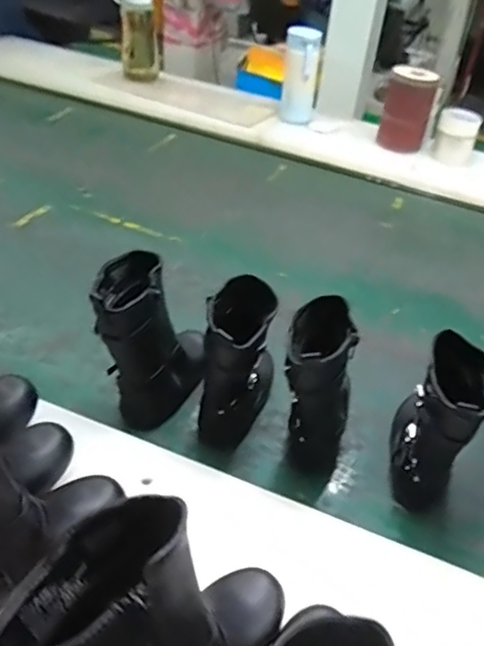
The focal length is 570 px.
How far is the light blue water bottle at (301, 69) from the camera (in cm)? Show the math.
Opposite edges: (304, 25), (294, 124)
Real span ≈ 21.8 cm
Apparent span = √((304 - 294)² + (124 - 25)²) = 100 px
Distance = focal length · real span / apparent span = 570 · 21.8 / 100 = 124.3 cm
